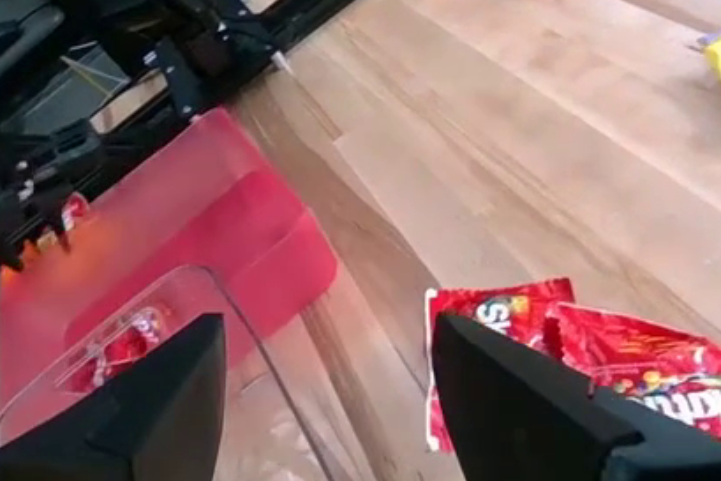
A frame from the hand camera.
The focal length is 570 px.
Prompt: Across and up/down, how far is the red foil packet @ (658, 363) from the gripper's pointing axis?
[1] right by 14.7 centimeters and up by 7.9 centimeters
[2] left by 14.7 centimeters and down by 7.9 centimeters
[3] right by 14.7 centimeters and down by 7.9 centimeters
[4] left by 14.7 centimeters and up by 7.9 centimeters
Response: 3

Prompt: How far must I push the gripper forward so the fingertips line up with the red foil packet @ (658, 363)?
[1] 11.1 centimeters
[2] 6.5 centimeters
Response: 1

